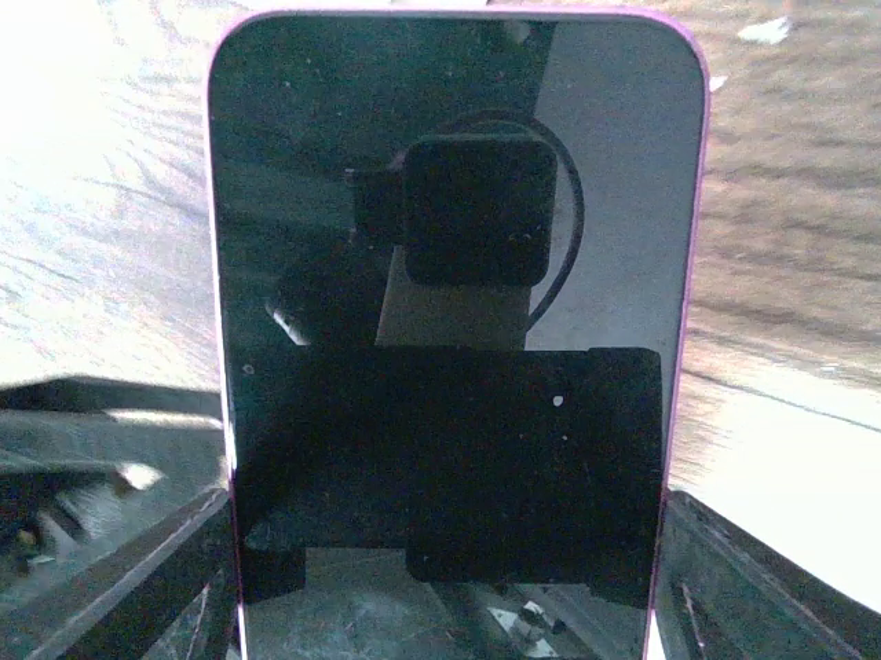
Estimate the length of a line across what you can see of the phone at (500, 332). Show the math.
Physical size ≈ 7.0 cm
Edge pixels: (220, 332), (682, 332)
Size in pixels = 682 - 220 = 462 px
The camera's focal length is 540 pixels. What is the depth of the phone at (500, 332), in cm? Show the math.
Depth = focal length · physical size / size in pixels = 540 · 7.0 / 462 = 8.2 cm
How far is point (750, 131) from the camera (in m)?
0.142
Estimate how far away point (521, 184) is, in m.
0.077
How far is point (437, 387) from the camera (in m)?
0.083
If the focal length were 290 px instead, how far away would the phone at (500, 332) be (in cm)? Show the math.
Depth = focal length · physical size / size in pixels = 290 · 7.0 / 462 = 4.4 cm
